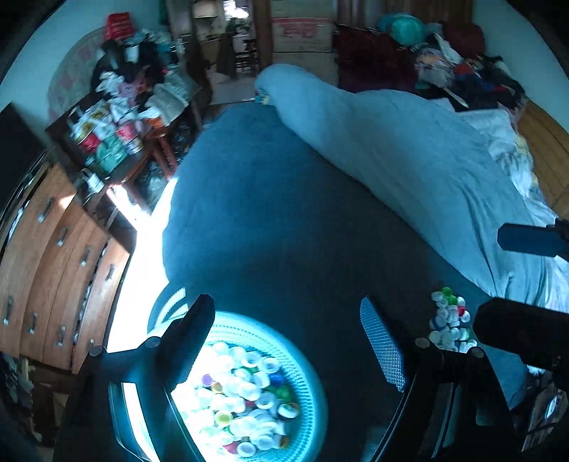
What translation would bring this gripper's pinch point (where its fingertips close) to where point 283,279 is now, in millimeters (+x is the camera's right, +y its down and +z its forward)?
(-5, 43, 309)

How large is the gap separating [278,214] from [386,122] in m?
0.526

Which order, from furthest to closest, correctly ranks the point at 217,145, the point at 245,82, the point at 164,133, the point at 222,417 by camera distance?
the point at 245,82
the point at 164,133
the point at 217,145
the point at 222,417

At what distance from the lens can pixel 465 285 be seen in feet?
1.330

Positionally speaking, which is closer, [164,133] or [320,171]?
[320,171]

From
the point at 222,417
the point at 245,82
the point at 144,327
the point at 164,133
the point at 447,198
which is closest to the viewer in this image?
the point at 222,417

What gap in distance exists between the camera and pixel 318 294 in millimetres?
420

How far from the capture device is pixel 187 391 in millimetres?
283

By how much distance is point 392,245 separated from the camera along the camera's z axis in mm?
478

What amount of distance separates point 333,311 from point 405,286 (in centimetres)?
17.4

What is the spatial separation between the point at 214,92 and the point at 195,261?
2.865m

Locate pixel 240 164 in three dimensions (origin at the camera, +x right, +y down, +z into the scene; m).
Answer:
(-0.141, -0.238, 0.640)

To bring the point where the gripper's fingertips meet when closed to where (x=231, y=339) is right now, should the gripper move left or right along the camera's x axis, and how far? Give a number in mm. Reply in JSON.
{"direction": "left", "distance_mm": 89}

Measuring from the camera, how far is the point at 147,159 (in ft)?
3.365

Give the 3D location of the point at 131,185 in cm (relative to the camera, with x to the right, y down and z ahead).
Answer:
(-82.2, -29.7, 92.9)

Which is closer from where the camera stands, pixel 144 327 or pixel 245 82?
pixel 144 327

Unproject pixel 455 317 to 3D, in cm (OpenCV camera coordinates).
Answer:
(37.2, 16.9, 35.1)

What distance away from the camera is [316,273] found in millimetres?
445

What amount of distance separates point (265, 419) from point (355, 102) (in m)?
0.944

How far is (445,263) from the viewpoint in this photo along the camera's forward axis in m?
0.444

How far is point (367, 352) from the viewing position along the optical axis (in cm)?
35.2

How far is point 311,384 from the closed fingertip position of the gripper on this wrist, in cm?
19.3

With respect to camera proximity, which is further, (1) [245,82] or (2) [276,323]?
(1) [245,82]

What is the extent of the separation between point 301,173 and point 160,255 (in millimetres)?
439

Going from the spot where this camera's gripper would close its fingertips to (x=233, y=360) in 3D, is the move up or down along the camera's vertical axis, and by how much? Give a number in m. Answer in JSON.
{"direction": "down", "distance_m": 0.159}

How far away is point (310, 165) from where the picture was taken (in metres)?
0.630

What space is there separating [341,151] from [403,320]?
499 mm
